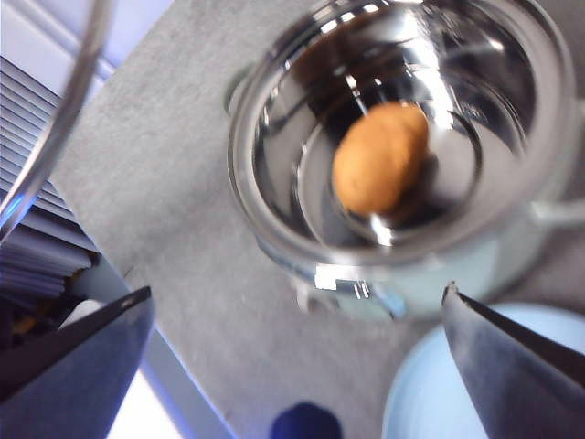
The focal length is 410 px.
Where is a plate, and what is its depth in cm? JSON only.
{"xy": [430, 404], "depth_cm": 31.7}
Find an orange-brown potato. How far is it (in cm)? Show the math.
Location: (380, 153)
Edges: (353, 212), (406, 104)
Size in the image = sqrt((406 - 353)^2 + (212 - 104)^2) = 120 px
Actual size ≈ 9.3 cm
Distance = focal length * actual size / size in the image = 410 * 9.3 / 120 = 31.8 cm
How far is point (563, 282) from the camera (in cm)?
31.3
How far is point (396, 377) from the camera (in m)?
0.339
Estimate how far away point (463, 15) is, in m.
0.291
